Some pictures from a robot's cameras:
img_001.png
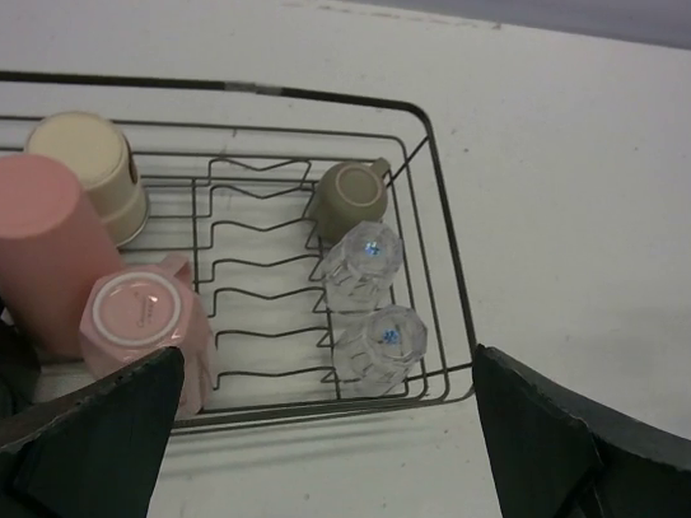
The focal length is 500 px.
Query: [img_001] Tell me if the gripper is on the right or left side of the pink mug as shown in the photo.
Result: Right.
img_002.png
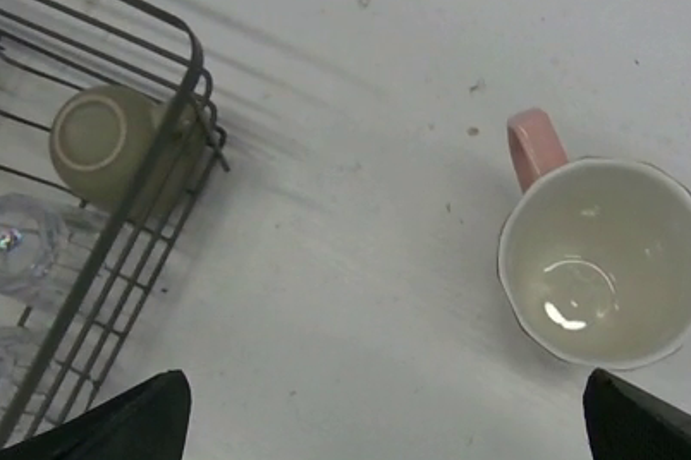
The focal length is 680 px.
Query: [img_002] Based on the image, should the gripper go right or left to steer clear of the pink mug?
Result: Left.
